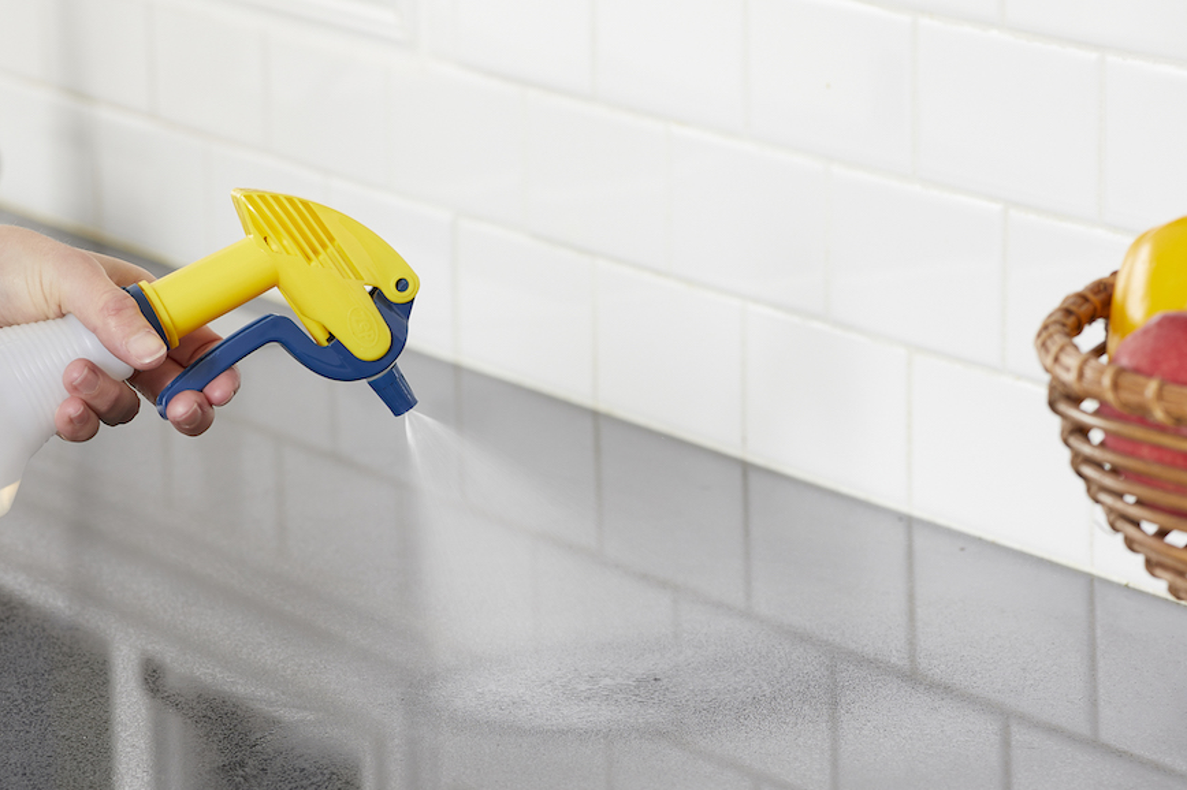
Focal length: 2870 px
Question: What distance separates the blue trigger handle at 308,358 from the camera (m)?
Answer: 1.258

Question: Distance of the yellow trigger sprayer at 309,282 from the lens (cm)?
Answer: 125.1

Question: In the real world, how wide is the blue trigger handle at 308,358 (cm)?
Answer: 2.1

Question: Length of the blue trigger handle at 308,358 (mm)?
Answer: 102

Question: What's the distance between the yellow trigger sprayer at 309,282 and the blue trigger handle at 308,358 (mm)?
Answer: 33

